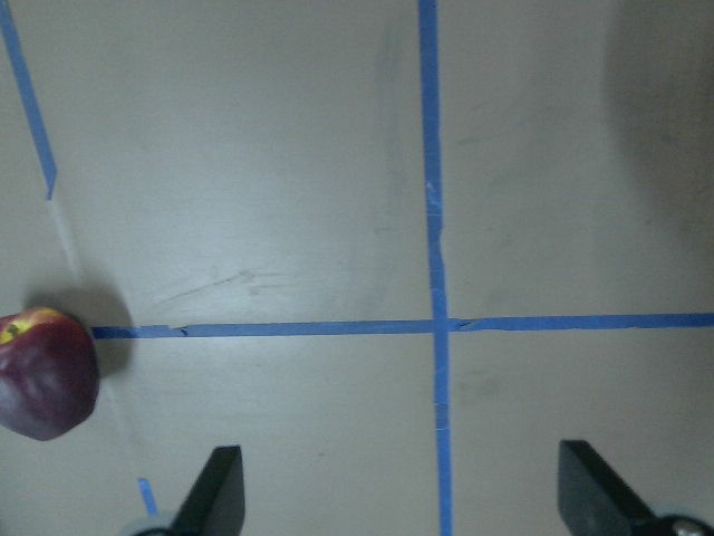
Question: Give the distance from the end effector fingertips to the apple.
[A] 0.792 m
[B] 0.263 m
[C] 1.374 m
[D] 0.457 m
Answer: B

